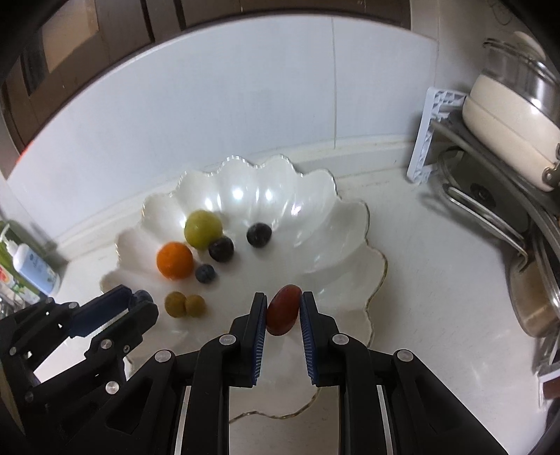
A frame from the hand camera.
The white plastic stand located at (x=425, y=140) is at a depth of 23 centimeters.
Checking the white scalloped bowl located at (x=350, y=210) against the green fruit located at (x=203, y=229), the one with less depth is the white scalloped bowl.
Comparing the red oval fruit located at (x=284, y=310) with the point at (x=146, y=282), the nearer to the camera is the red oval fruit located at (x=284, y=310).
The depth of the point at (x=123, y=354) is 8 centimeters.
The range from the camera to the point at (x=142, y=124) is 20 centimeters.
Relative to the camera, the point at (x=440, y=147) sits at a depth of 25 centimeters.
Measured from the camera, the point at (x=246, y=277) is 24 centimeters away.
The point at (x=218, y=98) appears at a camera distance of 21 centimeters.
